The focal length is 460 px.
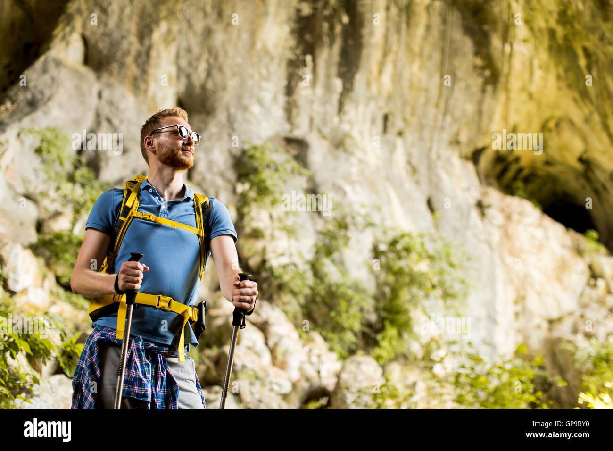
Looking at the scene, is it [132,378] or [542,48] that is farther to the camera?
[542,48]

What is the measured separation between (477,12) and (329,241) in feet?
20.5

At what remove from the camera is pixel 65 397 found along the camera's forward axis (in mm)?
3291

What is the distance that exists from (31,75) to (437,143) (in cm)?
765

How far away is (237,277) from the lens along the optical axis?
1.76 meters

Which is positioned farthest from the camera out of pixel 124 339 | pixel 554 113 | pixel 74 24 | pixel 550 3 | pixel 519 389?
pixel 554 113

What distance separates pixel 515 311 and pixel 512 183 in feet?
13.2

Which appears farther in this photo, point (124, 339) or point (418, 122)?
point (418, 122)

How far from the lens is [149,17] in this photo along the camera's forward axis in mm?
6680

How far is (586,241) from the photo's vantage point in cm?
1015

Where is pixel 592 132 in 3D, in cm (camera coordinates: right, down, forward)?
(608, -197, 982)

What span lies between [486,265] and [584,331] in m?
2.03

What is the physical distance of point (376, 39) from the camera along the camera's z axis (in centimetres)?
853

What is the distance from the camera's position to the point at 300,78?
7.98 meters

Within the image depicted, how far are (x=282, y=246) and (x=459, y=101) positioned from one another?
5.94 metres

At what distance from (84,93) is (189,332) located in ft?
17.5

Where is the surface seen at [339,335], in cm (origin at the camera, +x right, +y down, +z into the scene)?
(43, 145, 609)

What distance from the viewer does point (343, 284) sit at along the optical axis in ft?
20.9

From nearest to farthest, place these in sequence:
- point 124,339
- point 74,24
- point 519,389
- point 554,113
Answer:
point 124,339 < point 519,389 < point 74,24 < point 554,113

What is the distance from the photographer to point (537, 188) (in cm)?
1280

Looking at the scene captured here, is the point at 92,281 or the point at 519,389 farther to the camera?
the point at 519,389

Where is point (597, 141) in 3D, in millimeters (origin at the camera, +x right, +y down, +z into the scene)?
(6206, -1784, 9836)

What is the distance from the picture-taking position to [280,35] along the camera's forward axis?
778 centimetres
